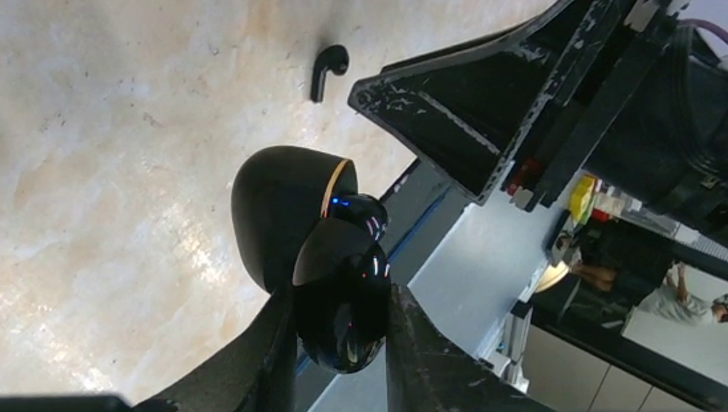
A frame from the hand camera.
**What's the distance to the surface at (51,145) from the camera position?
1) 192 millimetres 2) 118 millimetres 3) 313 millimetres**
1)

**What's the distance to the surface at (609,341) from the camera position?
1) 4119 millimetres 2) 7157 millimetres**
1)

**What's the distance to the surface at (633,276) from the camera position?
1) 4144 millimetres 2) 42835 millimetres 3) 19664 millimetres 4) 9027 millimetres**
1)

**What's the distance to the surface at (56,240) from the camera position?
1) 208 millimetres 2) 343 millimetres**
1)

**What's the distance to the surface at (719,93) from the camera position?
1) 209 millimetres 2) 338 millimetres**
1)

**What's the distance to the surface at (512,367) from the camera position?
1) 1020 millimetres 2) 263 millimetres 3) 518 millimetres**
1)

